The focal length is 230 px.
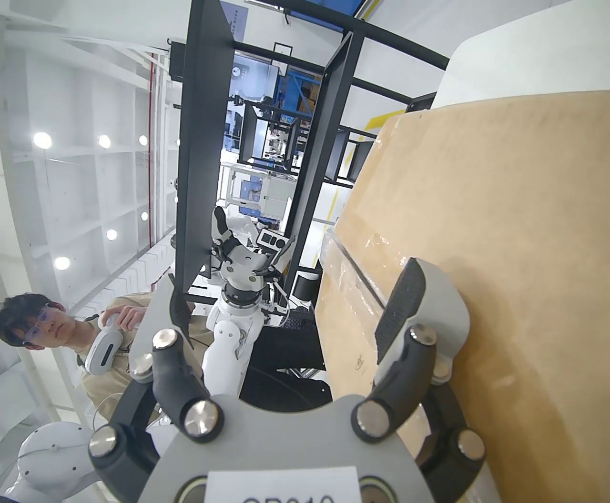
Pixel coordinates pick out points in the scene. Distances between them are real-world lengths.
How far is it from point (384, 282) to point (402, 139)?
0.341 ft

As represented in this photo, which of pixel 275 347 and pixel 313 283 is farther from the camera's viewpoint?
pixel 313 283

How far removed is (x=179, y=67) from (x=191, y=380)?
182.92 inches

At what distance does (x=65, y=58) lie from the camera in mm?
2834

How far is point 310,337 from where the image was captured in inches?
33.73

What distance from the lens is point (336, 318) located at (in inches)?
8.77

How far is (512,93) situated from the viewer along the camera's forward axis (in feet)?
0.816

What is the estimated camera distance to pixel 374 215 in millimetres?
175

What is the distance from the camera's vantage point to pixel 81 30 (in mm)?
2798

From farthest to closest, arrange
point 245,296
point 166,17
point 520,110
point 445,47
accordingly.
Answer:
1. point 166,17
2. point 445,47
3. point 245,296
4. point 520,110

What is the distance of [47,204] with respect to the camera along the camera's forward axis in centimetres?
321.6

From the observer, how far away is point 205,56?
0.513m

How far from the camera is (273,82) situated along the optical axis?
2.970 meters

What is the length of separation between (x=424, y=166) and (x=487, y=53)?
1.084 ft

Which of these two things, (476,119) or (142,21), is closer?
(476,119)

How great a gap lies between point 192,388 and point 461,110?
6.94 inches

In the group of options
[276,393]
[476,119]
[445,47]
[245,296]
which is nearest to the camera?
[476,119]

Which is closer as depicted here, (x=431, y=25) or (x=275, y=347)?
(x=275, y=347)

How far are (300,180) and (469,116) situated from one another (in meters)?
0.817

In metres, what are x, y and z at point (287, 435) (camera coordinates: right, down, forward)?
(-0.003, 0.044, 0.054)

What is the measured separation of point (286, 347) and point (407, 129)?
0.772 m

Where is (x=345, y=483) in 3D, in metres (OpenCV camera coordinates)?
(0.009, 0.048, 0.046)

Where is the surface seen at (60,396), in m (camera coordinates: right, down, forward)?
(-3.426, 2.032, 3.017)
